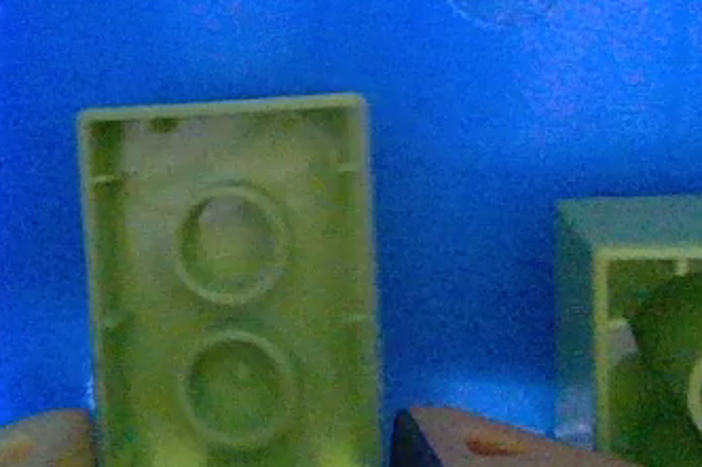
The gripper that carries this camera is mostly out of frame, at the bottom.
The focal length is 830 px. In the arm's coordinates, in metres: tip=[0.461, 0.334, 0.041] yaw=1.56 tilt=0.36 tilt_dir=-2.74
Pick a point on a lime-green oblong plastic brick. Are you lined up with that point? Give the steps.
Lime-green oblong plastic brick: at (231, 370)
Going straight down, the gripper lands at: (244, 453)
Offset right in the image ≈ -0.001 m
Offset up in the image ≈ 0.010 m
Image right, in the arm's axes = (cos(yaw), sin(yaw)) = (cos(1.56), sin(1.56)) = (0.011, 1.000)
Image up, in the arm's axes = (-sin(yaw), cos(yaw)) = (-1.000, 0.011)
Move = offset right × image right + offset up × image up = -0.001 × (0.011, 1.000) + 0.010 × (-1.000, 0.011) = (-0.010, -0.001) m
New position = tip + move = (0.461, 0.334) + (-0.010, -0.001) = (0.451, 0.333) m
Length of the move = √((-0.010)² + (-0.001)²) = 0.010 m
Lined up (within 0.02 m)? 0.010 < 0.02, so yes
